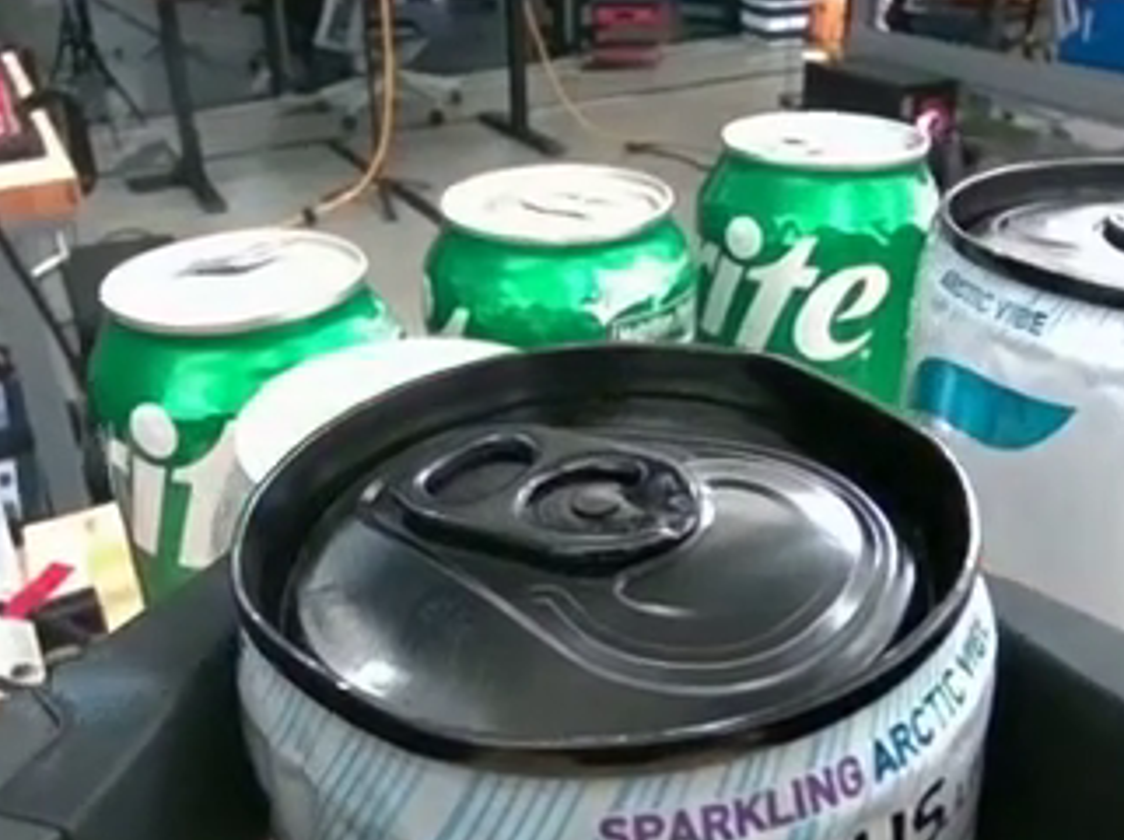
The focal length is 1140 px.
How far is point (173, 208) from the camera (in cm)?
374.9
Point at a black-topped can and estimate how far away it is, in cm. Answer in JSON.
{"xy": [618, 663], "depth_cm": 7.3}
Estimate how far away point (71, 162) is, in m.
1.446
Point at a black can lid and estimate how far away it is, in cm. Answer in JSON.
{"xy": [593, 582], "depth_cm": 8.0}
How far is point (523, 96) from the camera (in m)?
4.474
